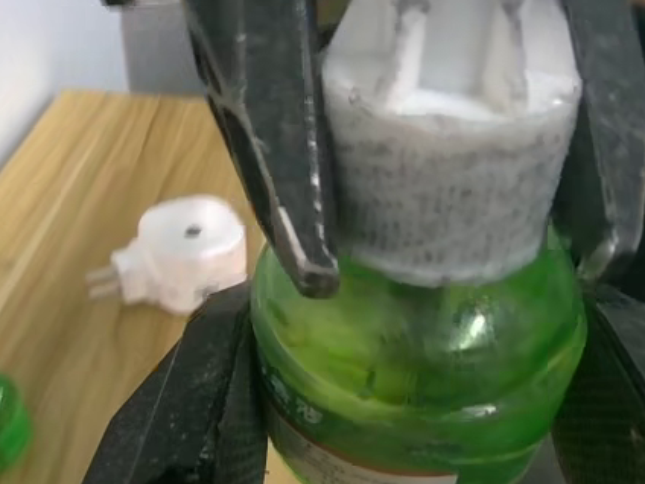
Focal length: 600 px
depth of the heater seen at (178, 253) approx. 29.9 cm
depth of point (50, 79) approx. 50.7 cm
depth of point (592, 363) approx. 6.9 cm
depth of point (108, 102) approx. 50.9 cm
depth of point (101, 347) approx. 31.0 cm
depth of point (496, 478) approx. 7.3 cm
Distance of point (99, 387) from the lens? approx. 29.2 cm
